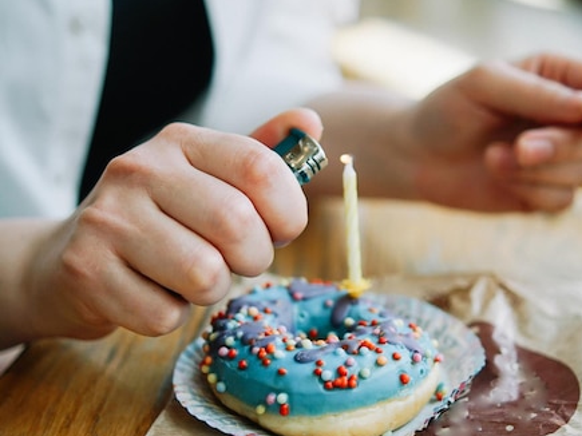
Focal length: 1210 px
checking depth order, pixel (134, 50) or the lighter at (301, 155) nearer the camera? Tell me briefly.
For pixel (134, 50) versus the lighter at (301, 155), closer to the camera is the lighter at (301, 155).
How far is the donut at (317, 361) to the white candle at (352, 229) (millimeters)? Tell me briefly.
As the crow flies, the donut at (317, 361) to the white candle at (352, 229) is 58 millimeters.
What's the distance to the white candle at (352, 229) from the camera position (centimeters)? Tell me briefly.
The white candle at (352, 229) sits 45.9 centimeters from the camera.
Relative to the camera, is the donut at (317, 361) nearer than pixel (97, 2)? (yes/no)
yes
